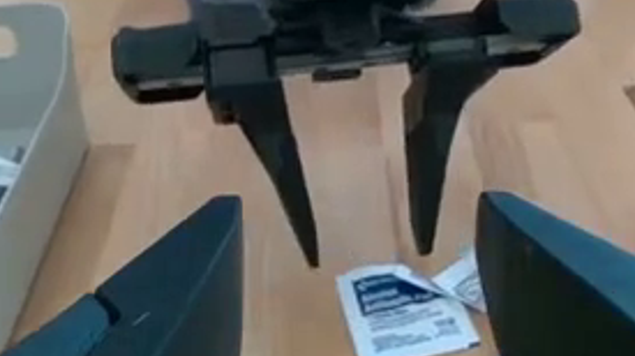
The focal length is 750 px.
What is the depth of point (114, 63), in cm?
27.9
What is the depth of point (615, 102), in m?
0.423
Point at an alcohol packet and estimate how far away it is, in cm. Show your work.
Pixel: (407, 313)
Edges: (348, 325), (458, 297)
Span in the image = √((458 - 348)² + (325 - 297)²) = 114 px
Physical span ≈ 4.8 cm
Depth = focal length · physical span / span in the image = 750 · 4.8 / 114 = 31.6 cm
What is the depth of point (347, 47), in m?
0.288
